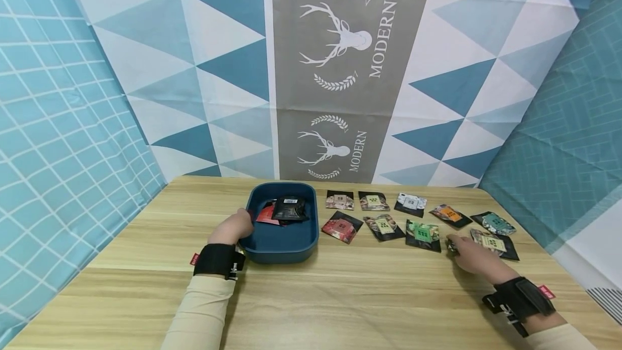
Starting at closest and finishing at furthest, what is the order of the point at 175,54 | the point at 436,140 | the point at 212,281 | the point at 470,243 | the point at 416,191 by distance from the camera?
the point at 212,281 → the point at 470,243 → the point at 175,54 → the point at 436,140 → the point at 416,191

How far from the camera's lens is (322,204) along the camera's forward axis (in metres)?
0.65

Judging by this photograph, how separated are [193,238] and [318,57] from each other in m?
0.53

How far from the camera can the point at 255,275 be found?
0.46 metres

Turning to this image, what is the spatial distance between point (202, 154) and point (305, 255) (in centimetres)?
45.2

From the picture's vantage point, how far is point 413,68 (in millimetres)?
528

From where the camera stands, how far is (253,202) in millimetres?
603

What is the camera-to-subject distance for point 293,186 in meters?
0.63

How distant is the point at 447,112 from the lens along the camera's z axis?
0.58 meters

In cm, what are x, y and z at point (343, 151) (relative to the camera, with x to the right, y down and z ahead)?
(9.5, -7.5, 68.1)

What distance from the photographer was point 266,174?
75.0cm

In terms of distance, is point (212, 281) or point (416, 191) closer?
point (212, 281)

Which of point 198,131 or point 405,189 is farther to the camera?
point 405,189

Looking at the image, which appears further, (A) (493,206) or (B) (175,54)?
(A) (493,206)

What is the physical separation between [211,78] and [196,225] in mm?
394

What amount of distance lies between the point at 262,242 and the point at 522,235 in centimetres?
63.8

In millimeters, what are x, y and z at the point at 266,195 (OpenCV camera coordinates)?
(-118, 61, 627)

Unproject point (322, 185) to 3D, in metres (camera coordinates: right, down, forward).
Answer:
(0.037, 0.037, 0.749)

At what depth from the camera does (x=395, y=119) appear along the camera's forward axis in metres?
0.61

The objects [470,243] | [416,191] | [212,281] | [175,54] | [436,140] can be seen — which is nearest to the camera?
[212,281]

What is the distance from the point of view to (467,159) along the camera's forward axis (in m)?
0.67

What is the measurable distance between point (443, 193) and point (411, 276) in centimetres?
36.3

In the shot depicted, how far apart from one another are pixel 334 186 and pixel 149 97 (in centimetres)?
55.4
